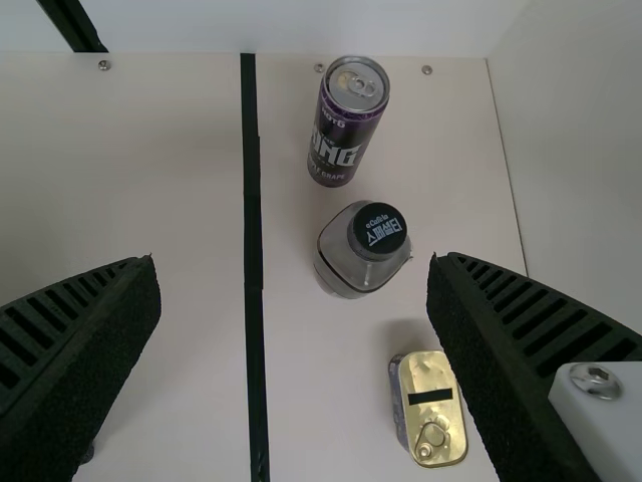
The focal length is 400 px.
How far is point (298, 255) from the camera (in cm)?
42.9
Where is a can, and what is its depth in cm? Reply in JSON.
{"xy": [355, 84], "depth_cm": 31.5}
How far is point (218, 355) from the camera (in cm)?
39.5
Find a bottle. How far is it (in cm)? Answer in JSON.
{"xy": [364, 246], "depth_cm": 26.8}
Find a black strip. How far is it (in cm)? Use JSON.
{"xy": [253, 245], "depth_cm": 42.7}
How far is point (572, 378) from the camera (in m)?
0.06
